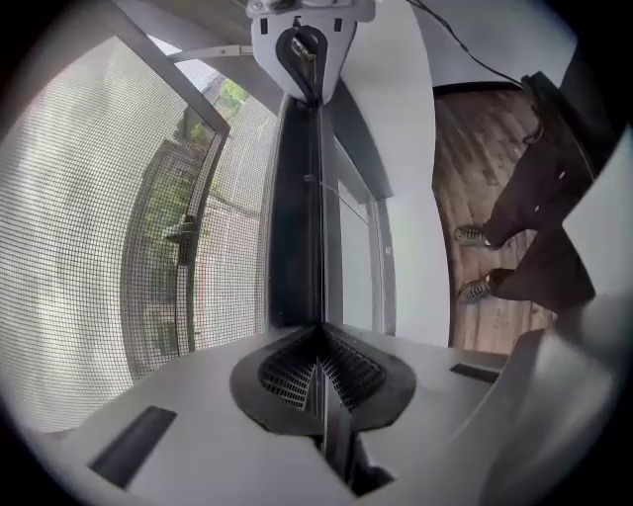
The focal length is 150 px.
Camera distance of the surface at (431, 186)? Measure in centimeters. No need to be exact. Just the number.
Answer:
77
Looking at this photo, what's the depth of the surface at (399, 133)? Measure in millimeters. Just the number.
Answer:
451
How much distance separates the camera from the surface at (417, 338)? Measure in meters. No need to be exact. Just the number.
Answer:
0.68
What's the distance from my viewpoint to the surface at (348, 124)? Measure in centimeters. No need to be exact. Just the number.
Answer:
43
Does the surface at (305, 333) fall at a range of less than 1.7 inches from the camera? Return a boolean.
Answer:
false
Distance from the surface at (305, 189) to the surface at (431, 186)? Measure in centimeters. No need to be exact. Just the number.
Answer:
106
